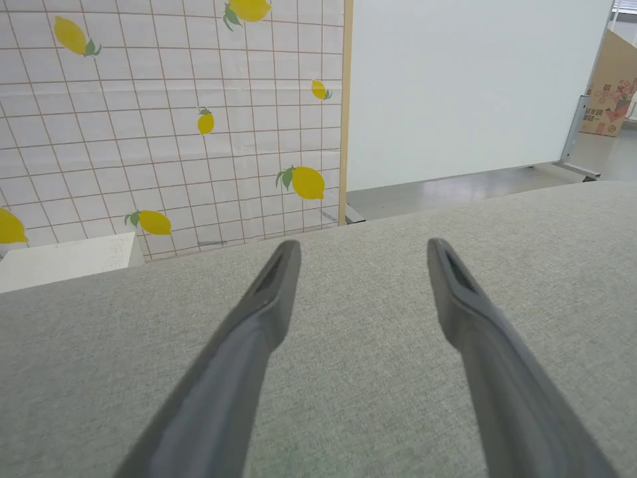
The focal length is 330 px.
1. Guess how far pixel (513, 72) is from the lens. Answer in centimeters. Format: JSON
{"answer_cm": 105}
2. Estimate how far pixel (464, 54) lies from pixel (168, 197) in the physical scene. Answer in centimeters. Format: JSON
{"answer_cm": 94}
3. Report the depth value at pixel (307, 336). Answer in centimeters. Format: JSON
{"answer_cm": 18}
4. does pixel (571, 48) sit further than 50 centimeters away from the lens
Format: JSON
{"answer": true}
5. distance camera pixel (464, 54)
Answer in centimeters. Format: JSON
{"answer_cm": 95}
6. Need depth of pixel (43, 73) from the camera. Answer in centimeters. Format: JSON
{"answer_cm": 54}
